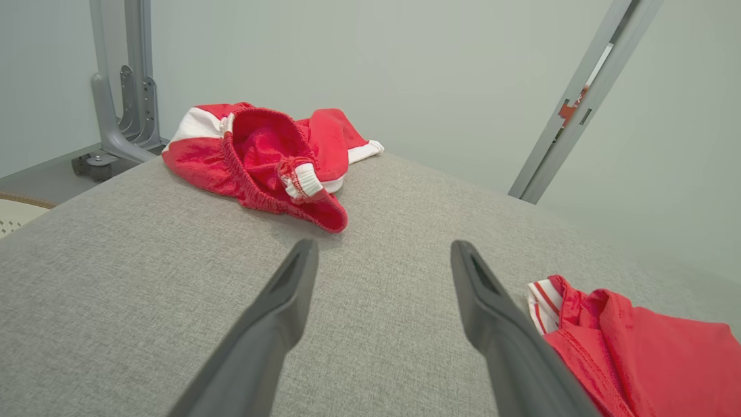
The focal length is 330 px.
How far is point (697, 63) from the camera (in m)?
0.61
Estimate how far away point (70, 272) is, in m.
0.20
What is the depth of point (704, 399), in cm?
22.0
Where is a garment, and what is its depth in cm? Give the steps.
Position in the image: (267, 159)
Edge pixels: (180, 124), (345, 174)
Size in the image = sqrt((345 - 180)**2 + (174 - 124)**2) = 172 px
True size ~ 16.2 cm
Distance = focal length * true size / size in the image = 330 * 16.2 / 172 = 31.1 cm
